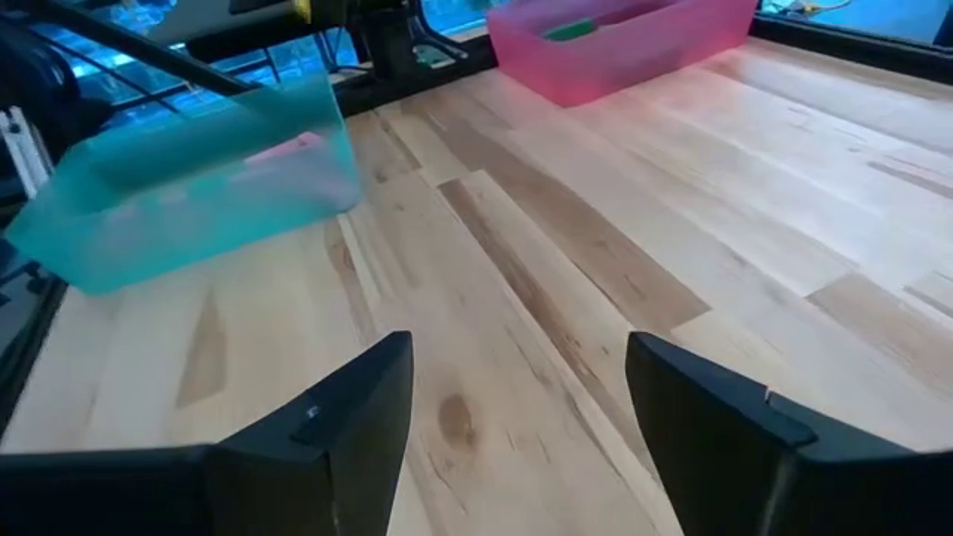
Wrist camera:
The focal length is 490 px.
1. For the pink tray at (626, 32) to end up at the green tray at (195, 195), does it shift right or left?
left
2. The green tray at (195, 195) won't move. To reach it, does the pink tray at (626, 32) go up or down in the image?
down
3. Is a 20 cm forward movement of the gripper going to overshoot the pink tray at (626, 32) with the fingertips? Return a boolean.
False
